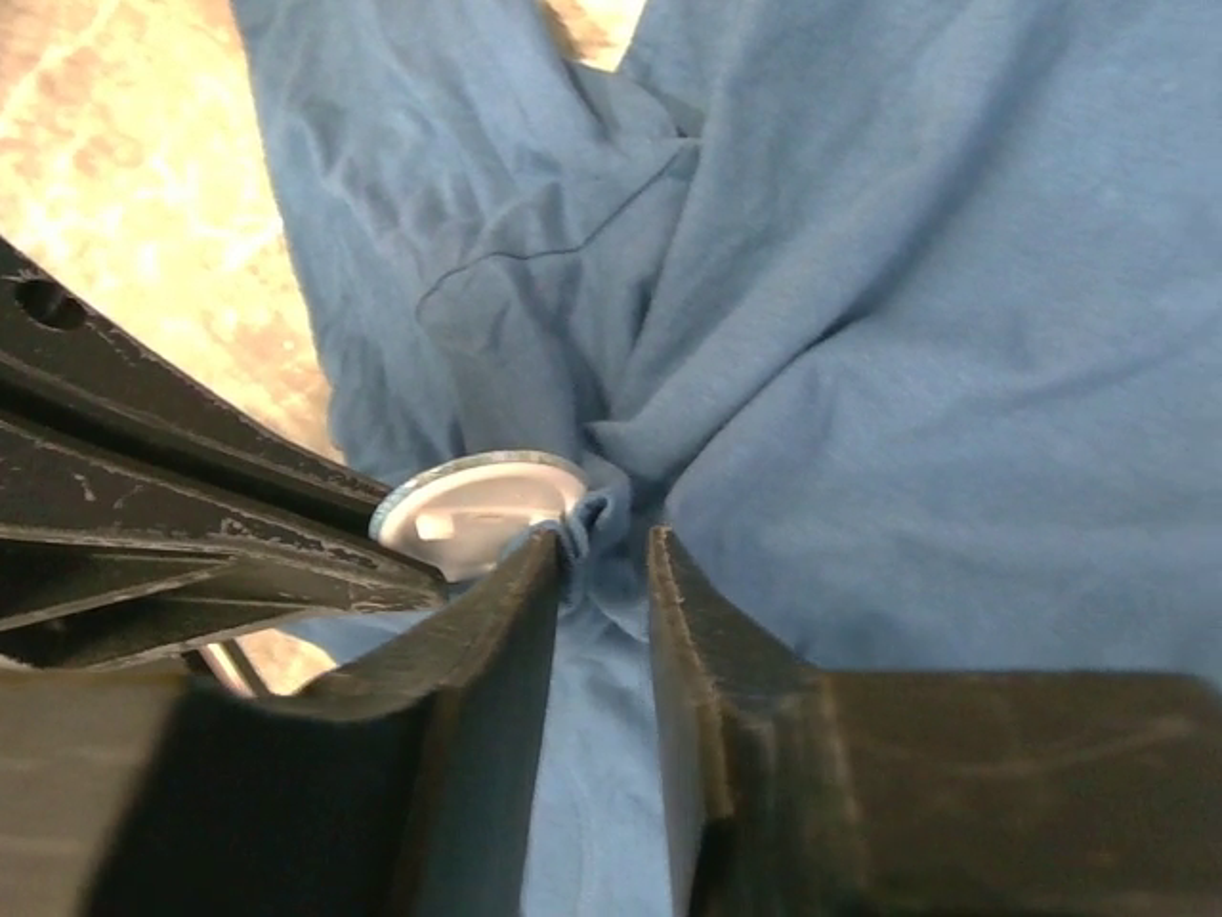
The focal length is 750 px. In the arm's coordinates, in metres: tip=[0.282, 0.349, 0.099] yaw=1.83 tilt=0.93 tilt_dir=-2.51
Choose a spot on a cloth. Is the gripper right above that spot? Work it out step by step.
Cloth: pixel (850, 277)
Where the gripper would land: (698, 519)
Offset right in the picture ≈ 0.038 m
Offset up in the picture ≈ 0.060 m
Picture right, in the arm's axes = (cos(yaw), sin(yaw)) = (cos(1.83), sin(1.83)) = (-0.256, 0.967)
Picture up, in the arm's axes = (-sin(yaw), cos(yaw)) = (-0.967, -0.256)
Move = offset right × picture right + offset up × picture up = 0.038 × (-0.256, 0.967) + 0.060 × (-0.967, -0.256) = (-0.068, 0.021) m
Target = tip + move = (0.282, 0.349) + (-0.068, 0.021) = (0.214, 0.370) m
Distance to move = √((-0.068)² + 0.021²) = 0.071 m
Lined up (within 0.02 m)? 0.071 ≥ 0.02, so no
